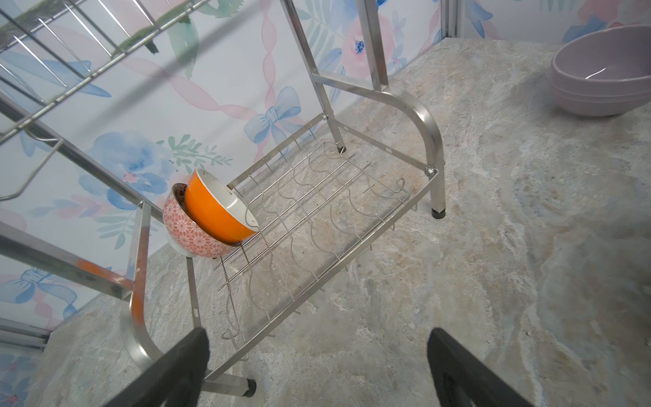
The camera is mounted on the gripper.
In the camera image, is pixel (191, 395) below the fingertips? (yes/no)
Yes

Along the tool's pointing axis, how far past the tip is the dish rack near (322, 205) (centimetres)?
29.5

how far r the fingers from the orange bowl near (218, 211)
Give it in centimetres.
23.0

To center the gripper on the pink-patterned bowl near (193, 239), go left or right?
left

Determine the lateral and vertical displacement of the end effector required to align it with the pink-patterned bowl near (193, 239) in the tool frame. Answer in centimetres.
left: 15.5; down: 7.2

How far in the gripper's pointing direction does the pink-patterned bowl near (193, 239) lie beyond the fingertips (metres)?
0.178

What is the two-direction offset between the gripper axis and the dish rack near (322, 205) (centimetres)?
right: 0.7; down: 8.6

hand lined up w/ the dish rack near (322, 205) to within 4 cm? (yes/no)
No

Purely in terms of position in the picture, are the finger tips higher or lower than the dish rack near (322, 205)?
Lower

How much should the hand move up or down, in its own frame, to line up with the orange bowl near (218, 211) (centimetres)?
down: 4.1

